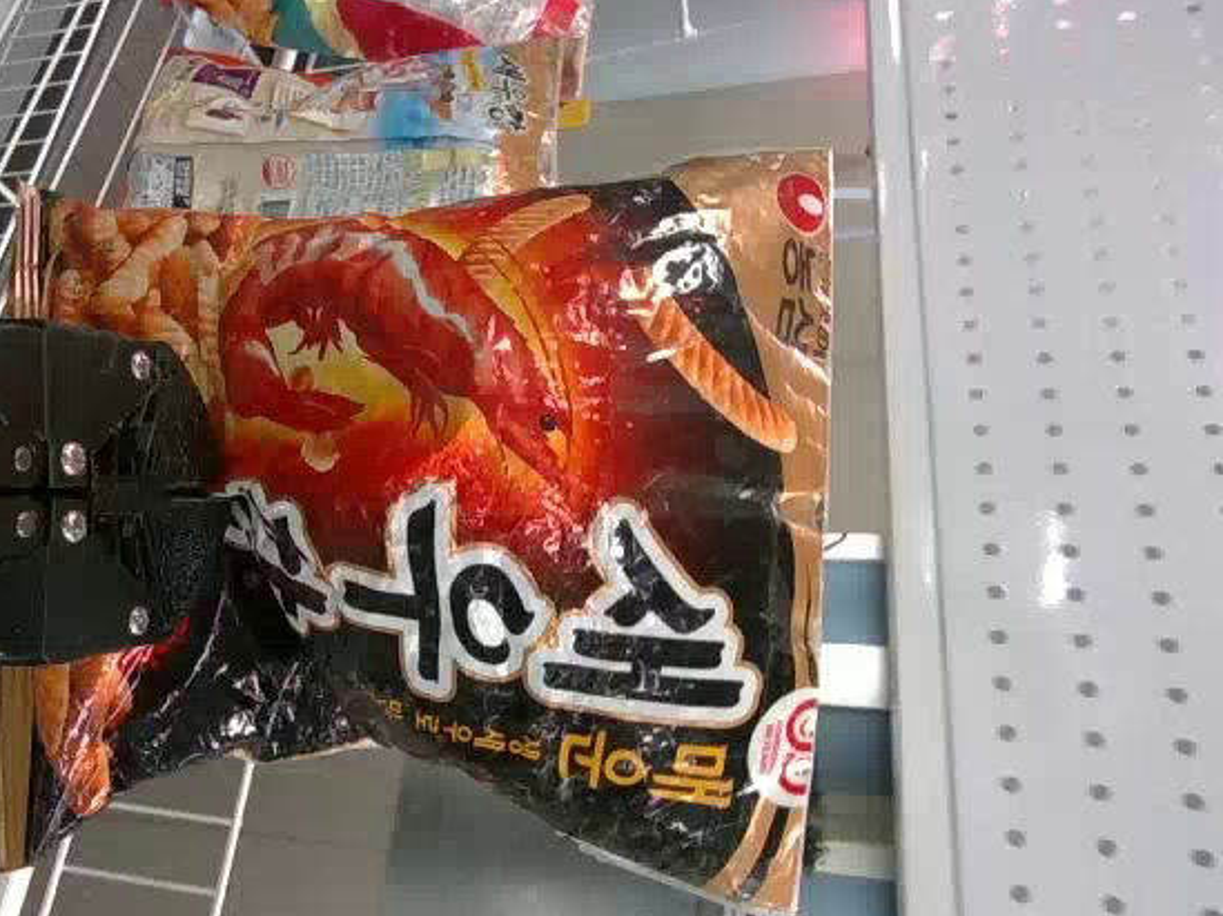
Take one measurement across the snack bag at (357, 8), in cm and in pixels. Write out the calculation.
Real size ≈ 20.3 cm
Edges: (201, 8), (589, 8)
Size in pixels = 589 − 201 = 388 px
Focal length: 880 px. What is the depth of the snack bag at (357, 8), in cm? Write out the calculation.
Depth = focal length × real size / size in pixels = 880 × 20.3 / 388 = 46.0 cm
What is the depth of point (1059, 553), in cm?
30.2
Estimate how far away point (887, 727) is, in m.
0.314
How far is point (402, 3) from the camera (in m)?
0.443
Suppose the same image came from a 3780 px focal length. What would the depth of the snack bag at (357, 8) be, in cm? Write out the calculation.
Depth = focal length × real size / size in pixels = 3780 × 20.3 / 388 = 197.8 cm
